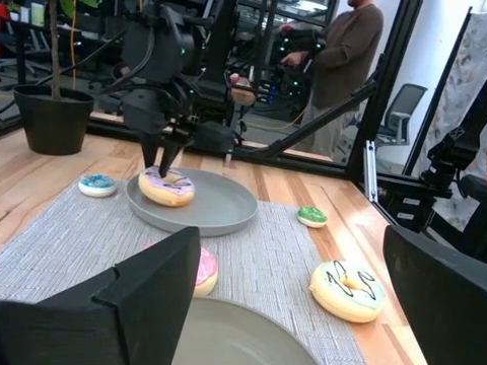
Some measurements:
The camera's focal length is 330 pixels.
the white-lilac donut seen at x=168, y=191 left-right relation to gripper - left
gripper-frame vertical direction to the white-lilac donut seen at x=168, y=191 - down
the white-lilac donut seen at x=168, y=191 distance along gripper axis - 33 centimeters
